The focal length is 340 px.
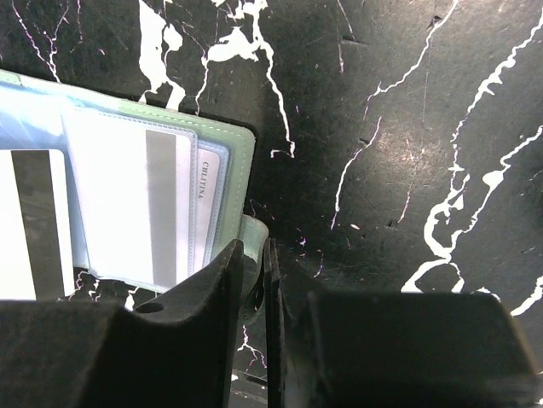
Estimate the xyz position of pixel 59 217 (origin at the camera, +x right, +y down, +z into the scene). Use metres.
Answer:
(-0.100, 0.006, 0.157)

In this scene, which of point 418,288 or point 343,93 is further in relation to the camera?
point 418,288

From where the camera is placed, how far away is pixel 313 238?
15.8cm

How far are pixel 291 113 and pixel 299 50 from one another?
2.3 cm

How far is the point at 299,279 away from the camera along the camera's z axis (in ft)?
0.31

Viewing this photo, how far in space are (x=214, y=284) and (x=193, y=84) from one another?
8.3 cm

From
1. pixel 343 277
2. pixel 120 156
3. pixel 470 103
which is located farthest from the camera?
pixel 343 277

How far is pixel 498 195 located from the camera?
0.13 meters

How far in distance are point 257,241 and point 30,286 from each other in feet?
0.38

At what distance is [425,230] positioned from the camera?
0.15 meters

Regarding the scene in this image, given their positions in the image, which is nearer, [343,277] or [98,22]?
[98,22]

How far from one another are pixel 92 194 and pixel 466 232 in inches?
6.69

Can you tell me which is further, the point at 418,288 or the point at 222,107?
the point at 418,288

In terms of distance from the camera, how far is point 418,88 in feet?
0.39

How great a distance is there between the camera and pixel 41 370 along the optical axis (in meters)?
0.03

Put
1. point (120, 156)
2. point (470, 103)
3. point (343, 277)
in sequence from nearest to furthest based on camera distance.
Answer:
point (470, 103) < point (120, 156) < point (343, 277)

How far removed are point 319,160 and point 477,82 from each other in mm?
62

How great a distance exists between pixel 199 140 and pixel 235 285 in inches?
2.40

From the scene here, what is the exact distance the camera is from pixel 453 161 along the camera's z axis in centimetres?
13.0

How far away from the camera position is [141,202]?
15.4 centimetres

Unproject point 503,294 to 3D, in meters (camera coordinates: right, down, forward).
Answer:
(0.109, 0.042, 0.156)

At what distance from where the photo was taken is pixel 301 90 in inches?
4.99

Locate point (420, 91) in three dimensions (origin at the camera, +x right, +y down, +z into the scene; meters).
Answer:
(0.054, -0.040, 0.120)
